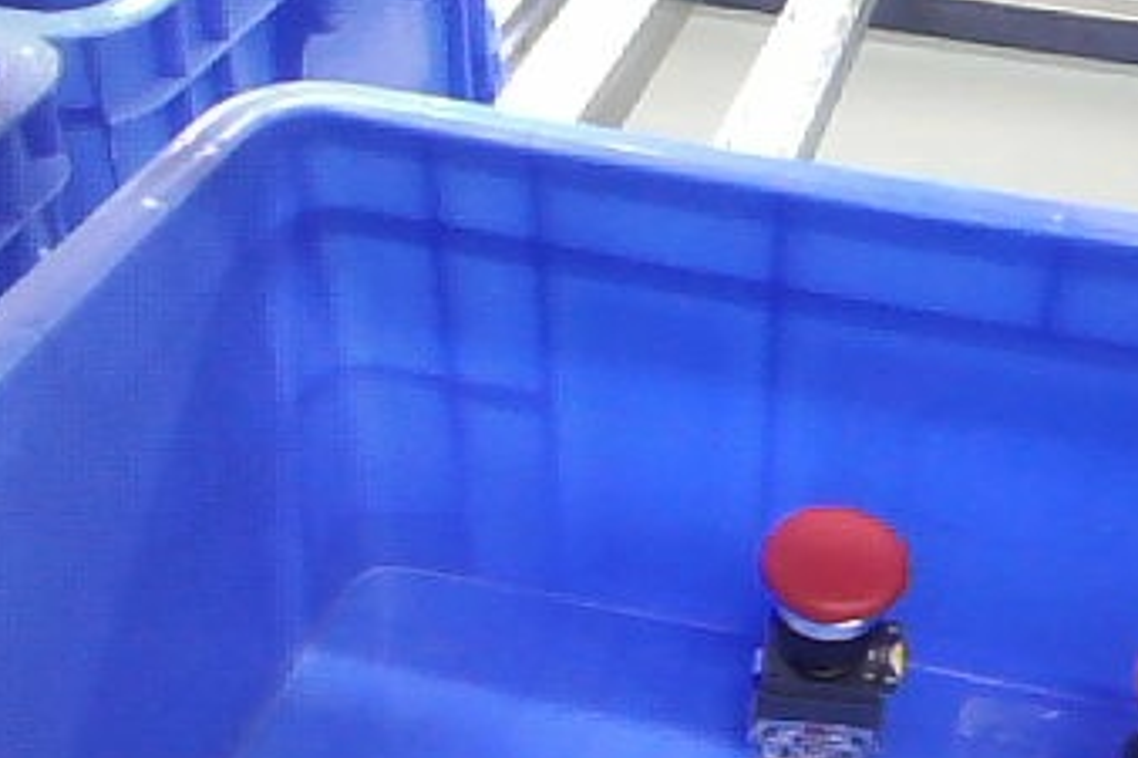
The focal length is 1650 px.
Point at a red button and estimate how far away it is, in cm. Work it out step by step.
Pixel: (836, 560)
Edges: (762, 565), (907, 565)
Size in the image = 907 - 762 = 145 px
True size ~ 3.7 cm
Distance from the camera = focal length * true size / size in the image = 1650 * 3.7 / 145 = 42.1 cm
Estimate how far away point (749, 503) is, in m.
0.476
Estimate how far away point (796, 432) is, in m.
0.456
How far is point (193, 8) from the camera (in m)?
0.493
